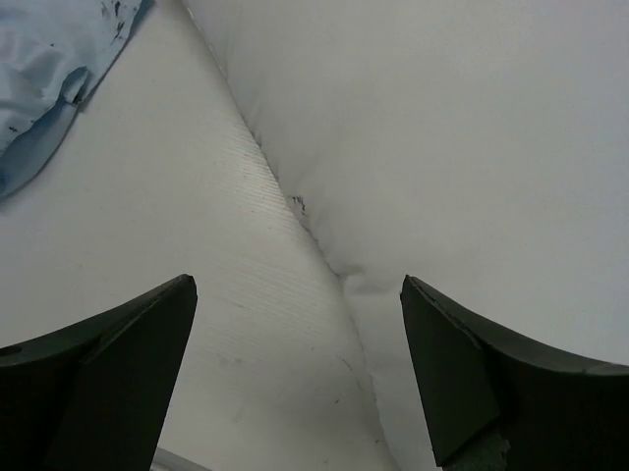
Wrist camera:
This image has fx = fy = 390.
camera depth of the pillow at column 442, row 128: 20 centimetres
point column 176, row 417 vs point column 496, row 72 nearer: Point column 496, row 72
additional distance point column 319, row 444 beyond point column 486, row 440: 28 centimetres
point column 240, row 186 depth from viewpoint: 38 centimetres
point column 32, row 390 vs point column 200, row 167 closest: Point column 32, row 390
